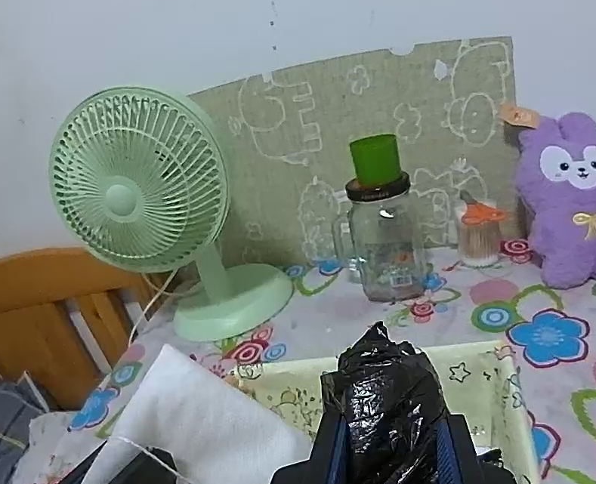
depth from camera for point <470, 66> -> 533 millimetres.
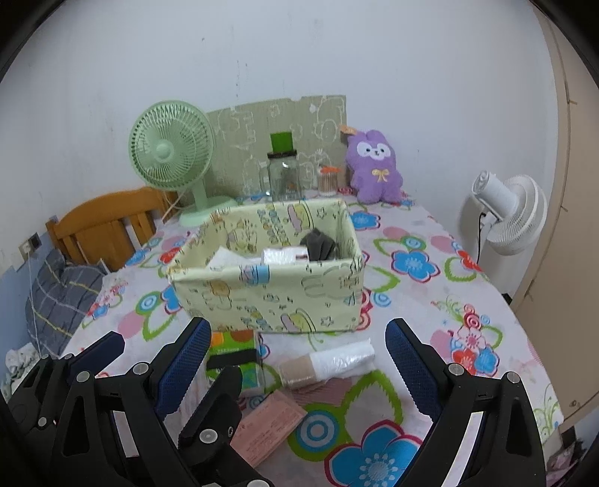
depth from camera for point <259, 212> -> 323 millimetres.
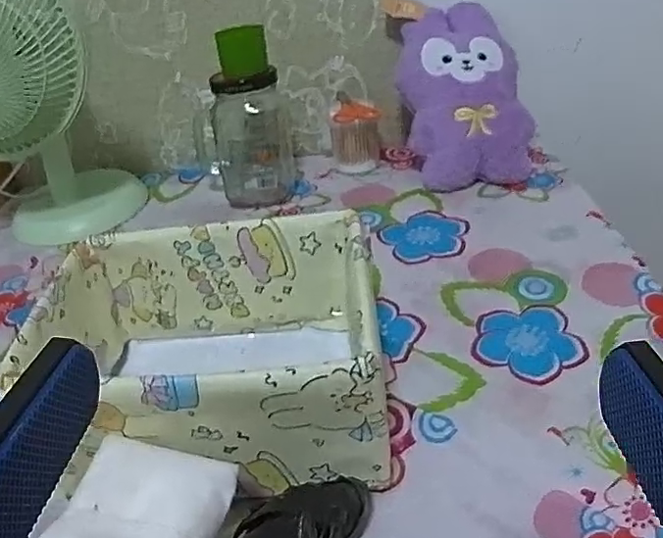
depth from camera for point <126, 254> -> 402 millimetres.
